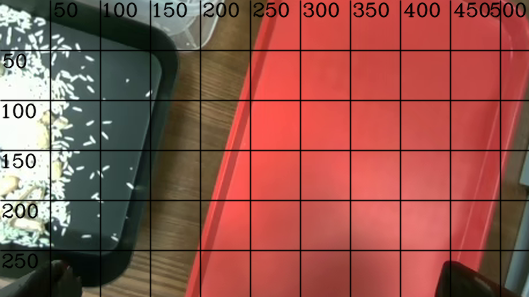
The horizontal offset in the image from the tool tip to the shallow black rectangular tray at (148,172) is 8.4 cm left.
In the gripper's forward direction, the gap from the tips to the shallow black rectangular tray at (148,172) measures 17.8 cm.
